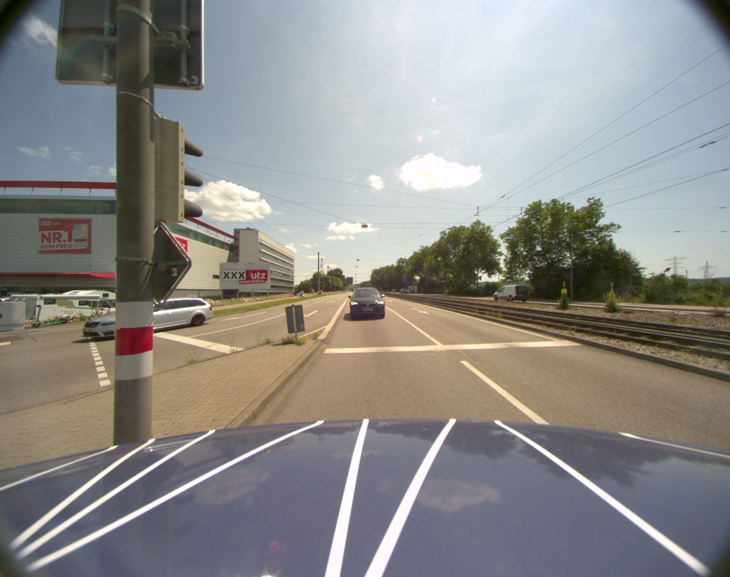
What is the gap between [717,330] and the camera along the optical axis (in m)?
9.54

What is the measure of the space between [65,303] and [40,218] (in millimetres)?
64004

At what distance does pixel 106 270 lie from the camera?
6012 centimetres

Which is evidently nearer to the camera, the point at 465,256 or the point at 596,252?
the point at 596,252

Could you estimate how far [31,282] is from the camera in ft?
196

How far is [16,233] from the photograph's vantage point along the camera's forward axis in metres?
59.6

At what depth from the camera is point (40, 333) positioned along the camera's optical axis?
11.6 m

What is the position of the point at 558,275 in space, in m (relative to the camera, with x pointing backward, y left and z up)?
(-35.45, -26.61, 2.24)

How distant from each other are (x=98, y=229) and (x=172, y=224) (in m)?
84.6

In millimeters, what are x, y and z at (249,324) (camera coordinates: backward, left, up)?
(-13067, 5960, -1700)

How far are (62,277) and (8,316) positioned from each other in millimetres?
71911

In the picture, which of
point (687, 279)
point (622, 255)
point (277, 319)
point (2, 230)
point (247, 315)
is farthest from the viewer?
point (2, 230)

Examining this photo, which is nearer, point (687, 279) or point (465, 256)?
point (687, 279)

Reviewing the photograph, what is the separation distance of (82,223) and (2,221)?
1810 cm

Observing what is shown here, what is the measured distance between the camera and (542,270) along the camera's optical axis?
117 ft

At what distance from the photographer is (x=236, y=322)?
14.1m

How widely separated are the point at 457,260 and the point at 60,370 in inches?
2287

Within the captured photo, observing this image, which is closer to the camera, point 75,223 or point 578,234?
point 578,234

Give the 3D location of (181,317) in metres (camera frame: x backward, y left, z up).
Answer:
(-11.64, 8.41, -1.17)

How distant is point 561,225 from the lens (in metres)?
32.4

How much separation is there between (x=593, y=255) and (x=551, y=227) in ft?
20.3

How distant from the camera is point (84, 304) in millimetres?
24551

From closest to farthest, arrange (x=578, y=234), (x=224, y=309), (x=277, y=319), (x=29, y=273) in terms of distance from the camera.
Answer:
(x=277, y=319)
(x=224, y=309)
(x=578, y=234)
(x=29, y=273)
